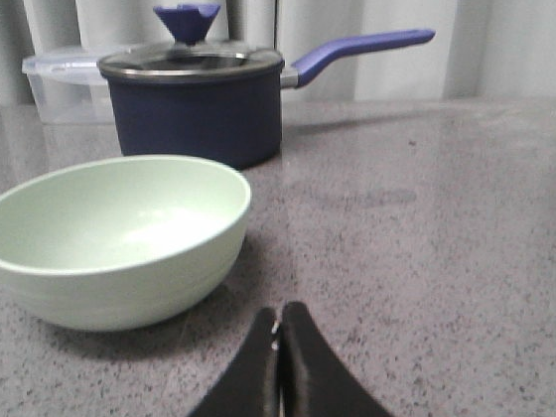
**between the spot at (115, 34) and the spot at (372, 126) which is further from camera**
The spot at (115, 34)

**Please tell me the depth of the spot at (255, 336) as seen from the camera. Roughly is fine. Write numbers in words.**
Ten centimetres

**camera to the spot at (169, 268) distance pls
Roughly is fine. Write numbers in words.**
Twenty-one centimetres

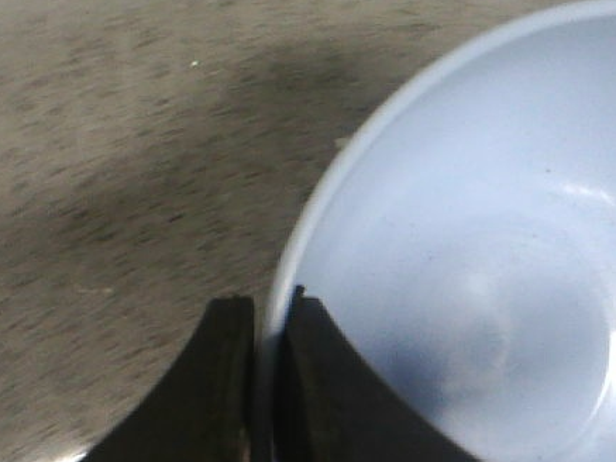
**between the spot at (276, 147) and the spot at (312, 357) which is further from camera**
The spot at (276, 147)

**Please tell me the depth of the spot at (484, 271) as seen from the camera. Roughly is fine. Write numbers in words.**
Sixteen centimetres

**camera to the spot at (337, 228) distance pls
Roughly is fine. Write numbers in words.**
Fourteen centimetres

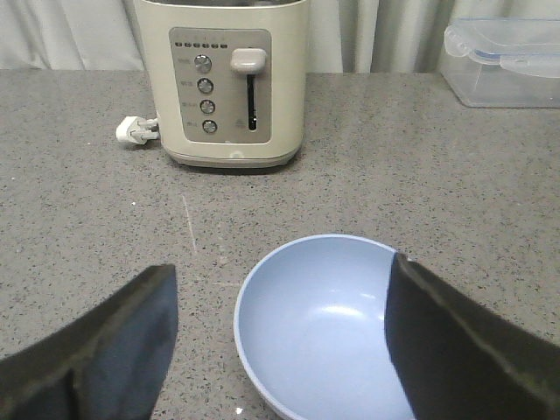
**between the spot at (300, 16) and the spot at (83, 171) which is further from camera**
The spot at (83, 171)

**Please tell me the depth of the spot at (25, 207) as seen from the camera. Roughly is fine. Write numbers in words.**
Forty-one centimetres

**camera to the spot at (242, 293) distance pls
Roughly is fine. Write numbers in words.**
Twenty-seven centimetres

